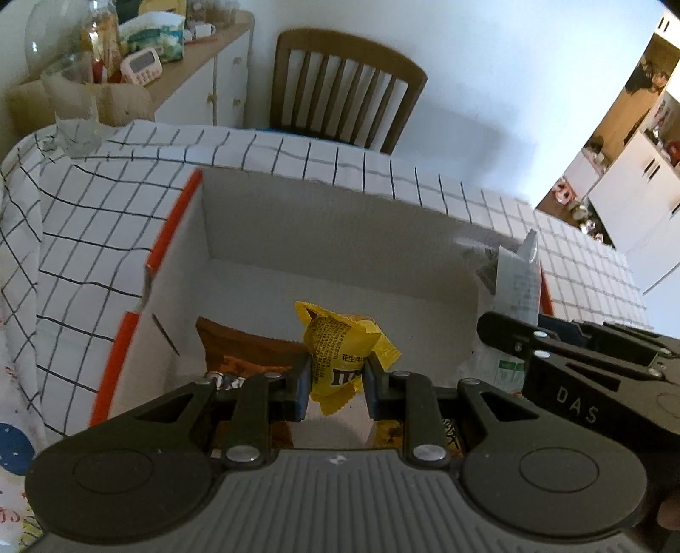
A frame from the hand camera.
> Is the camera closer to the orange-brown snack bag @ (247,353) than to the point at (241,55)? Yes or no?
Yes.
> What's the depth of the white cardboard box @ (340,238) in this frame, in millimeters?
Roughly 246 millimeters.
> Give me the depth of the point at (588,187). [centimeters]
The depth is 192.0 centimeters.
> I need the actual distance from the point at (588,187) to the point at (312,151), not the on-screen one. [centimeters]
Around 268.3 centimeters, point to point.
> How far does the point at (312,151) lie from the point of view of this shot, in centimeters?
Roughly 39.0 centimeters from the viewpoint.
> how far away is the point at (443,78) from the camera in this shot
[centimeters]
I'd say 80.9 centimeters.
